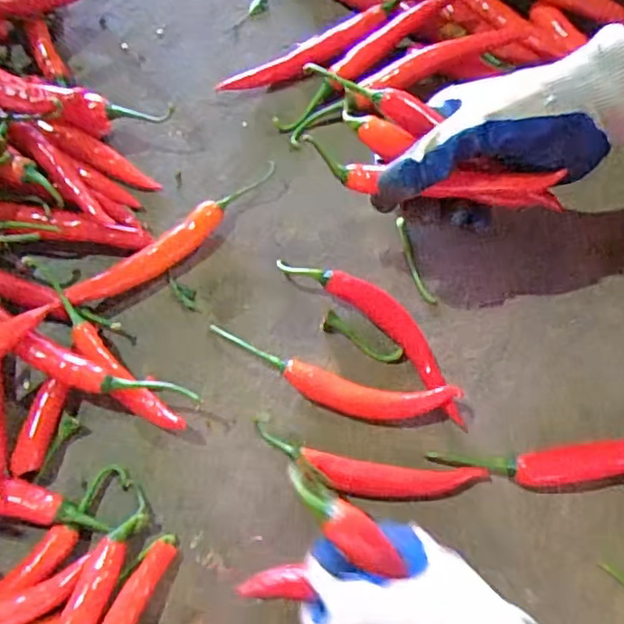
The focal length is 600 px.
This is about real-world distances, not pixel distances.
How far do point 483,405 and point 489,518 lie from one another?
0.224 ft

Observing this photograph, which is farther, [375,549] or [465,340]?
[465,340]

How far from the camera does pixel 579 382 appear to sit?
38.7 centimetres

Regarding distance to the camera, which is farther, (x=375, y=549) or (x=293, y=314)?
(x=293, y=314)

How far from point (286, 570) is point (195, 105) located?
1.126ft

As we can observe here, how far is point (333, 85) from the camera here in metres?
0.46

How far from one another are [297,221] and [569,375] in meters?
0.21

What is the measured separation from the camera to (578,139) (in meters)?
0.33

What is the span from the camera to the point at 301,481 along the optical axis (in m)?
0.30

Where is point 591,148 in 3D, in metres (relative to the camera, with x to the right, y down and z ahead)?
(0.155, -0.090, 0.332)

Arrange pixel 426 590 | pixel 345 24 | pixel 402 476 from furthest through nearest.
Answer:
1. pixel 345 24
2. pixel 402 476
3. pixel 426 590

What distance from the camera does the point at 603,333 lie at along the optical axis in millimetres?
400

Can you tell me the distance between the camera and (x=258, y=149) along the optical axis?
1.503 ft

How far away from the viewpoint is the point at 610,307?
1.331 ft

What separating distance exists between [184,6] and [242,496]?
406 millimetres

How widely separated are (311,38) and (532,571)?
412mm

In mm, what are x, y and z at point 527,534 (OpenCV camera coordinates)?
(128, 131, 356)

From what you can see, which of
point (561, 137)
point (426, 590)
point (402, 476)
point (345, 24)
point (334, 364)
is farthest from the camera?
point (345, 24)

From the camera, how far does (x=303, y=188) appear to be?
1.455 ft

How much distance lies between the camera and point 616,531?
352 millimetres

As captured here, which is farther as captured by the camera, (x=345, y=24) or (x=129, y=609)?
(x=345, y=24)

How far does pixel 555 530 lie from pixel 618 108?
240 millimetres

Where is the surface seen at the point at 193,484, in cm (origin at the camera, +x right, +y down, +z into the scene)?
(-7.2, 10.6, 36.8)
